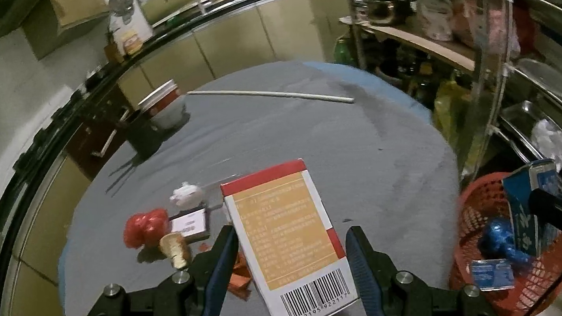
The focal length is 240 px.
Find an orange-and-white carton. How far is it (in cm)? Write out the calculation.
Position in the image: (290, 238)
Edge pixels: (247, 263), (333, 227)
Span in the image = √((333 - 247)² + (263 - 227)²) = 93 px
True span ≈ 4.6 cm
Distance from the camera = focal length · true span / span in the image = 240 · 4.6 / 93 = 11.9 cm
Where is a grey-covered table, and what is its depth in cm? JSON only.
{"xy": [330, 151], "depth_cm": 36.5}
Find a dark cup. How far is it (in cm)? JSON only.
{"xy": [144, 135], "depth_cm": 50.9}
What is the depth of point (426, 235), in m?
0.231
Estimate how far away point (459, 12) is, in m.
0.432
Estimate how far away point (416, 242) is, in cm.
23.0
